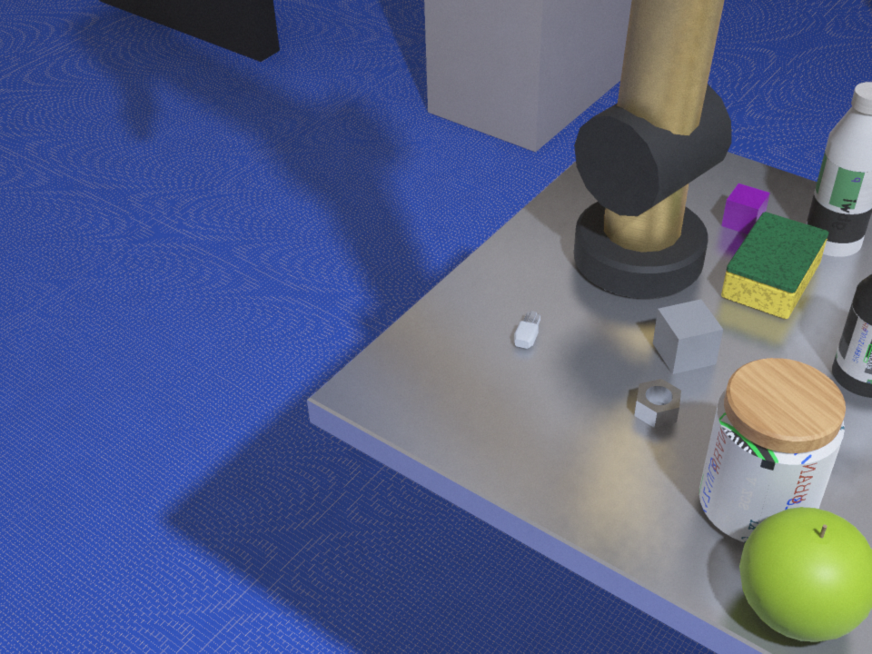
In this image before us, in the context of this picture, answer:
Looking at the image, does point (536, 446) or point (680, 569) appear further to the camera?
point (536, 446)

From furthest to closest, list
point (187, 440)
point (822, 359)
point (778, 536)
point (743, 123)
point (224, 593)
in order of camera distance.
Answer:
point (743, 123)
point (187, 440)
point (224, 593)
point (822, 359)
point (778, 536)

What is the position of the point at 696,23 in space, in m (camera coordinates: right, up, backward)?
(0.187, 0.219, -0.777)

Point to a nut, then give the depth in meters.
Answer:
(660, 395), 0.835 meters

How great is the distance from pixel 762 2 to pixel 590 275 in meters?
2.13

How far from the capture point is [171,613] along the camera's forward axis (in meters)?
1.48

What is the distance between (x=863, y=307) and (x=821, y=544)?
225 millimetres

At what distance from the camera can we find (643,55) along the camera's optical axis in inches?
31.74

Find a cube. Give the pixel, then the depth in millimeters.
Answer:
(687, 336), 838 millimeters

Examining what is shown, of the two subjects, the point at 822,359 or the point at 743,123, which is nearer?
the point at 822,359

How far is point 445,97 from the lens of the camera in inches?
92.93

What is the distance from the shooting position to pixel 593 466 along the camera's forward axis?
79.3 centimetres

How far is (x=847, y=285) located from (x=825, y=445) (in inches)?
12.08

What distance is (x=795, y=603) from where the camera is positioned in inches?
25.23

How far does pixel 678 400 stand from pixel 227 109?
184.9 cm

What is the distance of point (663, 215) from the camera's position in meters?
0.90

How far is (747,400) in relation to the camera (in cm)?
68.7

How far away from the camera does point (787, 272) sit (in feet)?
2.94

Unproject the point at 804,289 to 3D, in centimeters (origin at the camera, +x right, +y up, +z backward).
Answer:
(31.6, 3.2, -92.7)
